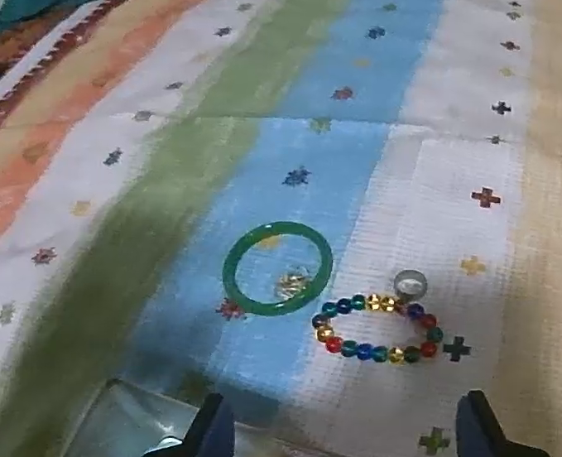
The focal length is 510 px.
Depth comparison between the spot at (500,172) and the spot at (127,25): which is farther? The spot at (127,25) sits farther back.
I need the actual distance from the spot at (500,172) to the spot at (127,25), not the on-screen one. Around 58.3 centimeters.
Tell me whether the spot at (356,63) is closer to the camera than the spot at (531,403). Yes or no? No.
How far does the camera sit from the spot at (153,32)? That's 64.6 centimeters.
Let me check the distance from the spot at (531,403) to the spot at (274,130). Looks like 30.1 centimeters.
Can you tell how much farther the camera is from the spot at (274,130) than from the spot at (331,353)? That's about 14.9 centimeters.
